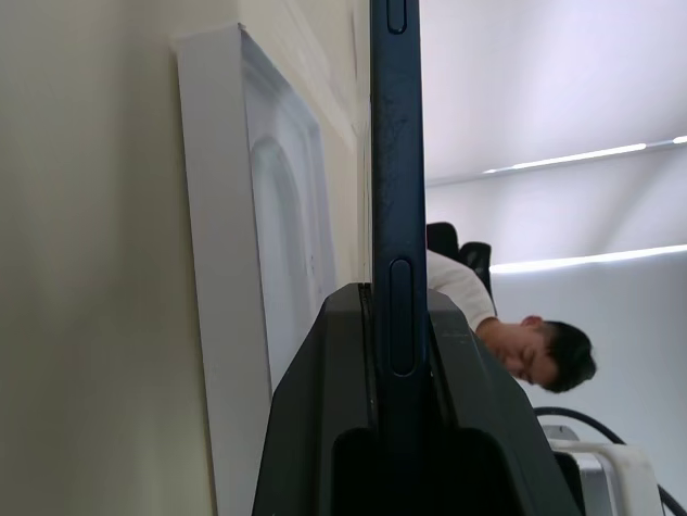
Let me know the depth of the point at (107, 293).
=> Approximately 11.1 cm.
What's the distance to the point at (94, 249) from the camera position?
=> The point at (94, 249) sits about 10.9 cm away.
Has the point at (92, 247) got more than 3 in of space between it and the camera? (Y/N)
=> Y
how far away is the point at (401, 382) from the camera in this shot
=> Depth: 6.4 cm.
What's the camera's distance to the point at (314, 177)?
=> 28.8 cm.
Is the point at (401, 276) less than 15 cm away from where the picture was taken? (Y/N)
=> Y
